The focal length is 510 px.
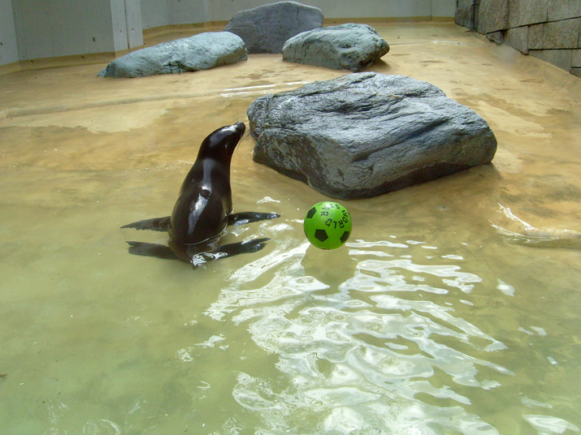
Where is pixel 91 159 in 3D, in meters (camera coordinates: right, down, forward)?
(-2.01, -0.59, 5.11)

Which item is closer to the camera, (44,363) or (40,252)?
(44,363)

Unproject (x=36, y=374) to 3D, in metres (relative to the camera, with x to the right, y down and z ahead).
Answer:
(-1.12, 0.69, 2.22)

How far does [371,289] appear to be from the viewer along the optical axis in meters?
2.83

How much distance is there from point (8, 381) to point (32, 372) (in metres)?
0.09

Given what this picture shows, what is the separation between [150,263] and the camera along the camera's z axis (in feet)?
10.4

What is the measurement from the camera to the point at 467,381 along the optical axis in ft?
6.99

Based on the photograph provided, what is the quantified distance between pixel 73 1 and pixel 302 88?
309 inches

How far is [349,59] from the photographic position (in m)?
8.37

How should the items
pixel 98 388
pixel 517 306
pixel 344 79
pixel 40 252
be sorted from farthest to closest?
pixel 344 79, pixel 40 252, pixel 517 306, pixel 98 388

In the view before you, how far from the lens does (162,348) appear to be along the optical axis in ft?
7.78

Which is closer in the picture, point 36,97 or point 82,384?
point 82,384

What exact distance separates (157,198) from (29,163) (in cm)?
183

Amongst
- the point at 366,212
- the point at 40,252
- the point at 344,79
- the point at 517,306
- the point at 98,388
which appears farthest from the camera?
the point at 344,79

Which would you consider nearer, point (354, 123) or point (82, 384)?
point (82, 384)

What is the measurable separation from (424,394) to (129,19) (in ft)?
39.3

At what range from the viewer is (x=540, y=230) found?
11.4ft

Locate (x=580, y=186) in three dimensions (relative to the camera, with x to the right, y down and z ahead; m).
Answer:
(2.36, -0.25, 4.18)

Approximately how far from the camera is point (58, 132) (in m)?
5.97

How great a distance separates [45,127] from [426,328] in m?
5.48

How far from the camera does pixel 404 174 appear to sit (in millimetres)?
4204

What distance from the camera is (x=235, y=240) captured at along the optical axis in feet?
11.5

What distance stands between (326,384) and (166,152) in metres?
3.68
